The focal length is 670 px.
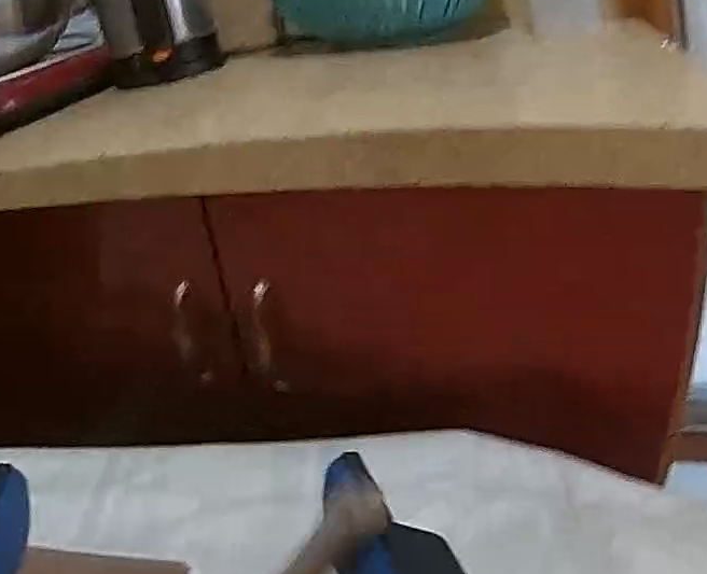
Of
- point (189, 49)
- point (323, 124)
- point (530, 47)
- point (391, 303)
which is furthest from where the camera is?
point (189, 49)

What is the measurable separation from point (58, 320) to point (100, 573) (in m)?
0.463

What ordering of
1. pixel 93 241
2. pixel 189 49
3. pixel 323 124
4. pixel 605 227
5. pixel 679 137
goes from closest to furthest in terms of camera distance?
pixel 679 137, pixel 605 227, pixel 323 124, pixel 93 241, pixel 189 49

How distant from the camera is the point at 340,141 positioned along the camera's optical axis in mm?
422

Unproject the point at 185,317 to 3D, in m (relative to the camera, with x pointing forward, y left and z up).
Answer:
(0.550, 0.142, -0.026)

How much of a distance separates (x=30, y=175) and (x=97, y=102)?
267 mm

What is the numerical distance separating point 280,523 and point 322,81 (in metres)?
0.392

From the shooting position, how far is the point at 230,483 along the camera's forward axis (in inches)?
17.41

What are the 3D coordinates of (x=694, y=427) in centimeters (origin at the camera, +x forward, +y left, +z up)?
(122.9, -73.0, -27.0)

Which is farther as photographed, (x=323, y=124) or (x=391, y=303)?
(x=391, y=303)

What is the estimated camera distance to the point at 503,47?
2.108 feet

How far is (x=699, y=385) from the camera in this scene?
4.131 ft

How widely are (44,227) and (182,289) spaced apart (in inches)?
5.70

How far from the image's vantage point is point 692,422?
1232mm

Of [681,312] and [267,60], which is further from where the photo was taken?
[267,60]

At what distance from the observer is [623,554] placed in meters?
0.330

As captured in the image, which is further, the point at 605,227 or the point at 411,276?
the point at 411,276

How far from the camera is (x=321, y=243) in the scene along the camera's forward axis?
482 mm

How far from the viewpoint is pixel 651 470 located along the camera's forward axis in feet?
1.640

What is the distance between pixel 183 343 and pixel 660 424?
1.341ft

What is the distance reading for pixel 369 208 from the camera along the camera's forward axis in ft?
1.498

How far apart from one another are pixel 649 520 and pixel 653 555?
0.033 metres

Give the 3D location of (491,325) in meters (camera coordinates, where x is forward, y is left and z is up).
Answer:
(0.478, -0.102, -0.027)
